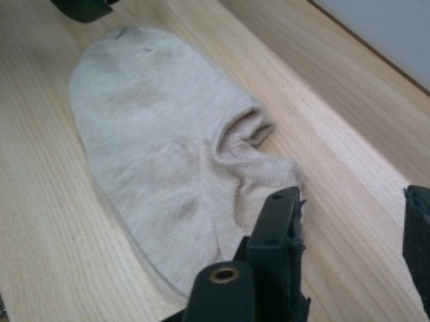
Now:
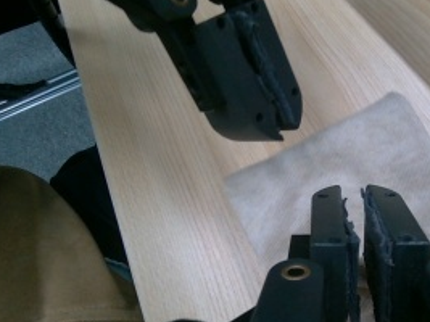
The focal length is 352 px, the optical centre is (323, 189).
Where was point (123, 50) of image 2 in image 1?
out of view
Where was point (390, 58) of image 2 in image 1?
[237, 28]
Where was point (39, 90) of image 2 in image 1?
out of view
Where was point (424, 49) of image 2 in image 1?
[267, 18]
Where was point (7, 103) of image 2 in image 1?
out of view
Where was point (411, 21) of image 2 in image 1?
out of view
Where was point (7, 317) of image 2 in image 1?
out of view
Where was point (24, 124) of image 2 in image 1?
out of view
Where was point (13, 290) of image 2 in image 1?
out of view
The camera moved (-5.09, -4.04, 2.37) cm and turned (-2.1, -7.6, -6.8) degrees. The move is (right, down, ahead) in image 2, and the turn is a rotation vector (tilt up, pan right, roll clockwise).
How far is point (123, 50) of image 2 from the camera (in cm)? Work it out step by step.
Match in image 1: out of view, so can't triangulate
Depth ≈ 23.1 cm
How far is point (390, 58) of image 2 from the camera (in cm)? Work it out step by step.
Match in image 1: (237, 28)
Lens distortion: small
Corrected for the turn = (237, 28) rotated by (2.1, 7.6, 6.8) degrees = (304, 9)
Shift in x = 304 − 390 = -86 px
Pixels from centre = 304 − 323 = -19 px
Depth = (focal length × move right − pixels from centre × move ahead) / shift = (352 × (-5.09) − (-19) × 2.37) / (-86) = (-1791.68 − (-45.03)) / (-86) = -1746.65 / (-86) = 20.3 cm
